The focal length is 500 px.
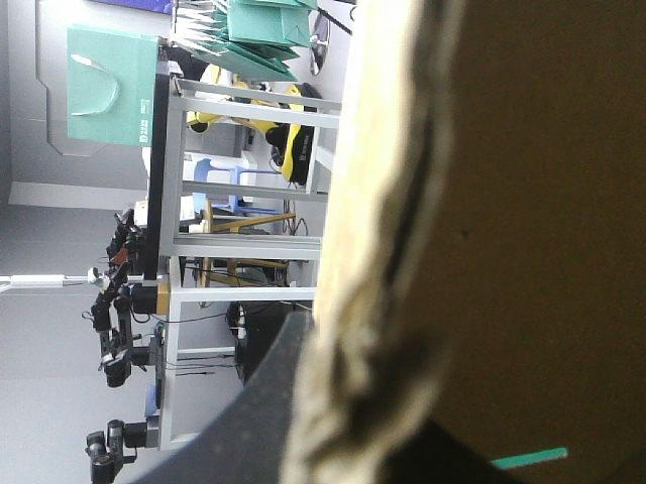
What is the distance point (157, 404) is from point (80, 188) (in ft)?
10.250

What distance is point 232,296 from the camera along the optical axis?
255.2cm

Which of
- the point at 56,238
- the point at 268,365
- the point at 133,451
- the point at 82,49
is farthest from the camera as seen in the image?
the point at 56,238

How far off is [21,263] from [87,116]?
2429mm

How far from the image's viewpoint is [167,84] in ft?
6.894

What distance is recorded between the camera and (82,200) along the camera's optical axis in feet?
17.672

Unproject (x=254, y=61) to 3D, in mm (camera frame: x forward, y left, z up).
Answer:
(2343, 299, 734)

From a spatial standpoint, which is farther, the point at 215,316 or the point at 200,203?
the point at 200,203

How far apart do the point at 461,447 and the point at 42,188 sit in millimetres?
6073

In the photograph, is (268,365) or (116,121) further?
(116,121)

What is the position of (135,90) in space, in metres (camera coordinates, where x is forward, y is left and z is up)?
(2.466, 0.898, 0.625)

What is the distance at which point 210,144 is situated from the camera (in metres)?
6.268

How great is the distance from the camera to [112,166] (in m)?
5.519

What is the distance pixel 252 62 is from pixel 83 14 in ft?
10.895

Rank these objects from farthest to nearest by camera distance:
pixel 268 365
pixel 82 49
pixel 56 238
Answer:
pixel 56 238 → pixel 82 49 → pixel 268 365

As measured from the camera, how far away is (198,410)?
11.149ft

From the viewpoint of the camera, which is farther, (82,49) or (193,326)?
(193,326)

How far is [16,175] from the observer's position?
5.456 metres

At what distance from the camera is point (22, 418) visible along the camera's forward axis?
129.32 inches

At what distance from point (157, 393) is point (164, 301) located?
922 millimetres

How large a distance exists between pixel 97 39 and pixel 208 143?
12.932 feet

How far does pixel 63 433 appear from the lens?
3249mm

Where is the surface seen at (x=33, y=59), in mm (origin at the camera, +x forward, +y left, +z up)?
(4951, 2796, 1548)
